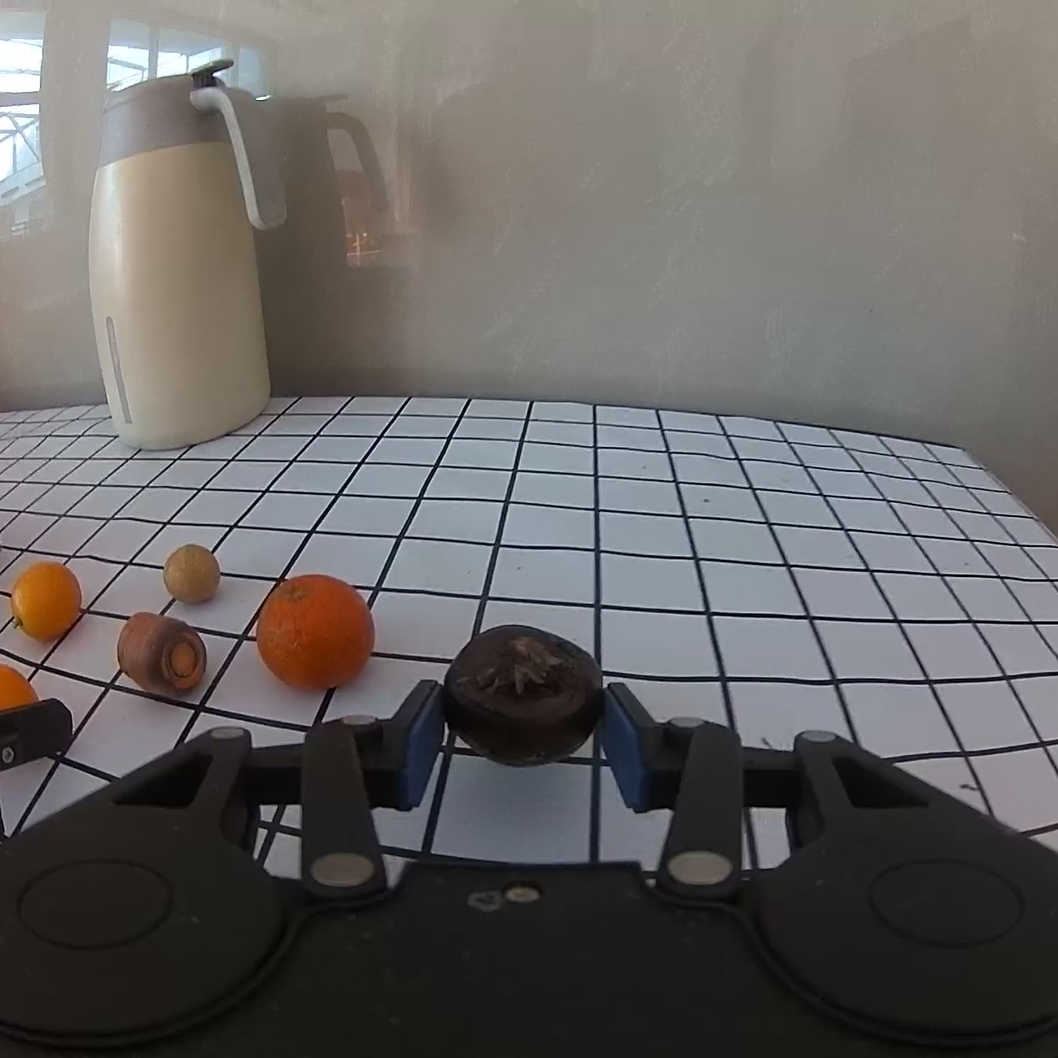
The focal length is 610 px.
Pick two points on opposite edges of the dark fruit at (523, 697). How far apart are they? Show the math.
Real span ≈ 3.5 cm
Endpoints: (523, 626), (523, 766)
Span in the image = 766 - 626 = 140 px
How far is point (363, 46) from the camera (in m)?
0.340
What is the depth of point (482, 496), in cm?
33.1
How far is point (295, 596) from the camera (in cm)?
19.9
